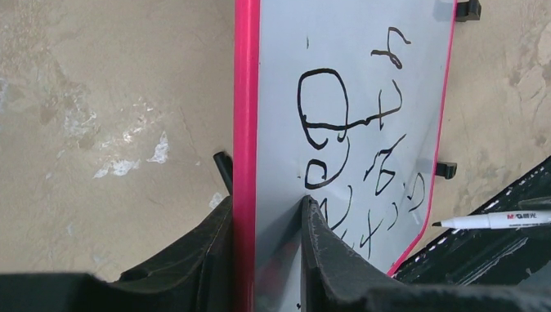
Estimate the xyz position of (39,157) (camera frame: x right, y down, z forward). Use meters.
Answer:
(-0.202, 0.001, 0.306)

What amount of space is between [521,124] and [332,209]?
31.6 cm

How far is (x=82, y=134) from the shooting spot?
30.7cm

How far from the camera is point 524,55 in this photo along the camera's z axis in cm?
35.0

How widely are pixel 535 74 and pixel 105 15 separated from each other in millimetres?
421

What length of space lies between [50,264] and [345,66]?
32.4 centimetres

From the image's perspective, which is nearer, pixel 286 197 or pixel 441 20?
pixel 286 197

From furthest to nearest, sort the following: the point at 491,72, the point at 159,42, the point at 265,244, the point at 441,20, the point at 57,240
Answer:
1. the point at 491,72
2. the point at 57,240
3. the point at 159,42
4. the point at 441,20
5. the point at 265,244

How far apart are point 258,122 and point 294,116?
21 millimetres

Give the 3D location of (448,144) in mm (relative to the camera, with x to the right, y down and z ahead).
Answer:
(182, -13, 361)

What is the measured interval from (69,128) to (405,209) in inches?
11.40

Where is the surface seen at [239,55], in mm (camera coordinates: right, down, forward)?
(-11, -32, 111)

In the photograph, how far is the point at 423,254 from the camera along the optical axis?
1.263ft

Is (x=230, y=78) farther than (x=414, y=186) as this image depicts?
Yes

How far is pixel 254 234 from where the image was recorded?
0.124 metres

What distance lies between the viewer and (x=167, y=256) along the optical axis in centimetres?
8.7

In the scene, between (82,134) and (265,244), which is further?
(82,134)

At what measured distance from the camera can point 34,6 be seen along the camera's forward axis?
280 mm

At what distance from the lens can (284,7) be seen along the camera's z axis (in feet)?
0.398

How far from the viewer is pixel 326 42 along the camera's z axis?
14.7 cm

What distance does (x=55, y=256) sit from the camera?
32.8cm

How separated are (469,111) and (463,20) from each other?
0.302 ft

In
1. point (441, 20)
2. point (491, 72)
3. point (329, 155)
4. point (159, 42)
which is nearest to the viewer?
point (329, 155)
